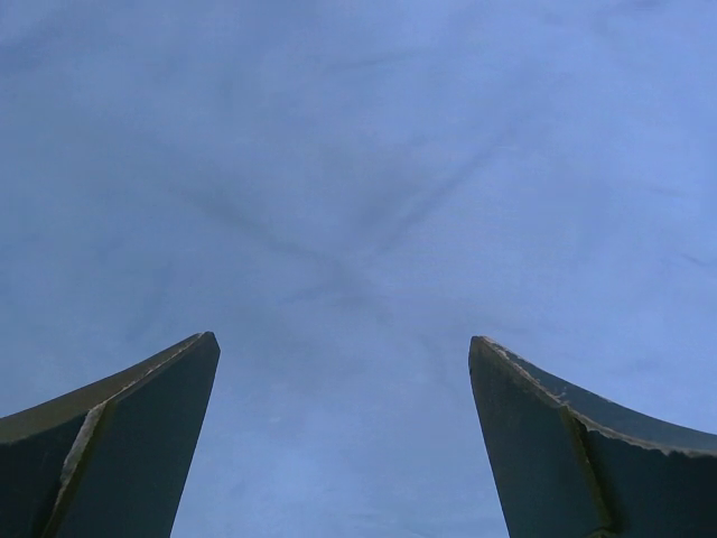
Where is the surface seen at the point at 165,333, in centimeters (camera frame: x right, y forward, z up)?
(-12.3, 26.6, -3.7)

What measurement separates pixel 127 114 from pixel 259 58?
0.08m

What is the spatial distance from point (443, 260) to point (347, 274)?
60 mm

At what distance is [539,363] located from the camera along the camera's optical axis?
11.37 inches

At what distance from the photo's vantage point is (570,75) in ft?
0.88

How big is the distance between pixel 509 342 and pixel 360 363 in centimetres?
9.8

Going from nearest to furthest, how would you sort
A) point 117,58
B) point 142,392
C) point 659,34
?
point 142,392
point 117,58
point 659,34

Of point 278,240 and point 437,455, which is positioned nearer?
point 278,240

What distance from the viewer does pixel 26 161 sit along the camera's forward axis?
0.25 m

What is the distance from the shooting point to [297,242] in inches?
10.47

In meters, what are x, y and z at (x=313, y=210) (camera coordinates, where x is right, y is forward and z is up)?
(-0.032, 0.264, 0.038)

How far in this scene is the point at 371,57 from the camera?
0.26 meters

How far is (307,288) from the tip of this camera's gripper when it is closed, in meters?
0.12

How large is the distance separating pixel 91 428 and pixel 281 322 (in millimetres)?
192

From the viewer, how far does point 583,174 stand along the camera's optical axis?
0.28 metres

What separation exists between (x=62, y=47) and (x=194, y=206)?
112mm

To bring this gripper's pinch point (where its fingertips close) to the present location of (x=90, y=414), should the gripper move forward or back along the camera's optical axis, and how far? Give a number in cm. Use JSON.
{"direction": "back", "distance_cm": 6.8}

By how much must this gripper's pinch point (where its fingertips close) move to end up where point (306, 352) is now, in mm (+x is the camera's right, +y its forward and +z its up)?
(-29, 126, -26)

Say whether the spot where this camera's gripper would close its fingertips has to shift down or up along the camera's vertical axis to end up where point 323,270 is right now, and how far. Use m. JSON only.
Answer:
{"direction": "up", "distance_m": 0.026}

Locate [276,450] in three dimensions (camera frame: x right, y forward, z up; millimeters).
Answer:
(-58, 280, -114)

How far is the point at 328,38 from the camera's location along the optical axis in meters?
0.25

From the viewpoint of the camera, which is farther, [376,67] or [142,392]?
[376,67]

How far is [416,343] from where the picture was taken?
279 mm

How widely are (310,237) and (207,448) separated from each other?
0.15 meters

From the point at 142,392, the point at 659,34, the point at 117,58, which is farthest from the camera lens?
the point at 659,34

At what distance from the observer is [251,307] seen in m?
0.27
